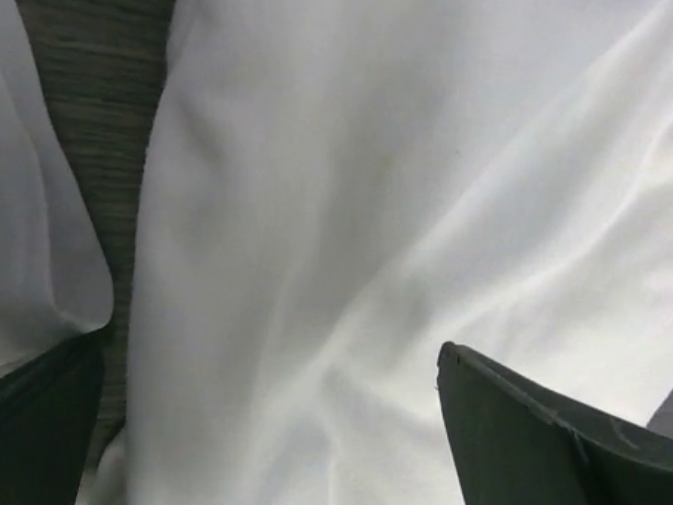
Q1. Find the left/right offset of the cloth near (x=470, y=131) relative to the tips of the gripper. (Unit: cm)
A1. Best guess: 5.0 centimetres right.

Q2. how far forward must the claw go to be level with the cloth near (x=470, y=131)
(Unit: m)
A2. Approx. 0.038 metres.

